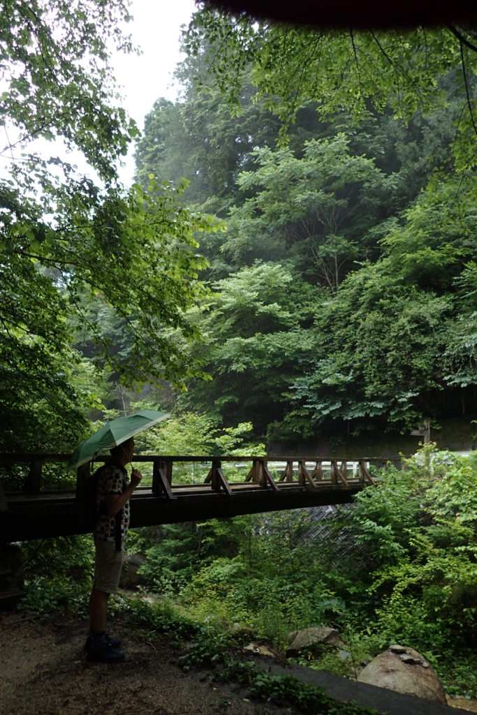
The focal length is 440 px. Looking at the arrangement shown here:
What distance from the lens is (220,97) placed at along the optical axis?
85.4ft

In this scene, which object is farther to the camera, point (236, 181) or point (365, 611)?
point (236, 181)

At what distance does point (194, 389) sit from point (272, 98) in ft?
58.7

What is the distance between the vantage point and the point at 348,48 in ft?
15.7

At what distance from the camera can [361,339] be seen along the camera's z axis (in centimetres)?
1816

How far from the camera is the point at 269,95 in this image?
5.53 m

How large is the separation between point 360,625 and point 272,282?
15.3 m

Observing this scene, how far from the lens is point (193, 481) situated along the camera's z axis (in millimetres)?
11539

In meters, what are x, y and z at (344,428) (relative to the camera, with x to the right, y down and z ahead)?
(4.71, 3.14, 19.53)

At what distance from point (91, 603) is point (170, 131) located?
3255cm

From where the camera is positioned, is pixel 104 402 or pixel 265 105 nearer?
pixel 265 105

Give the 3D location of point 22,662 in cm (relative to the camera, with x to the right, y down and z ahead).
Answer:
(-162, 230, 332)

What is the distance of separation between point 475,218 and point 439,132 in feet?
24.1

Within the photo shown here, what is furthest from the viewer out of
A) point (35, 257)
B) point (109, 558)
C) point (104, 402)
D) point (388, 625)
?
point (104, 402)

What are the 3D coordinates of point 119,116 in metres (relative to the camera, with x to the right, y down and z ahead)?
(-1.44, -2.90, 5.31)

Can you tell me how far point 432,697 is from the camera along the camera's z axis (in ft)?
14.3

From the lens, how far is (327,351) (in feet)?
65.0

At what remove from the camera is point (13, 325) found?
5.27m

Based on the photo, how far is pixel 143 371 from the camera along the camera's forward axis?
5.70 meters

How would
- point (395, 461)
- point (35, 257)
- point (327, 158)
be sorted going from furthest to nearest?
point (327, 158)
point (395, 461)
point (35, 257)

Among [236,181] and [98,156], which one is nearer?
[98,156]

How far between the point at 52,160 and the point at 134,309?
1883 millimetres

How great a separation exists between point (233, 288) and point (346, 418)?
7.57 meters
